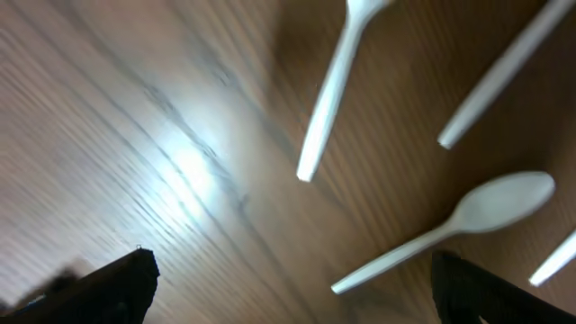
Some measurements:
gripper lateral delta to the spoon at (510, 196) (cm; positive means left) = -15.6
TCP advance needed to reach the spoon at (510, 196) (cm) = 10.2
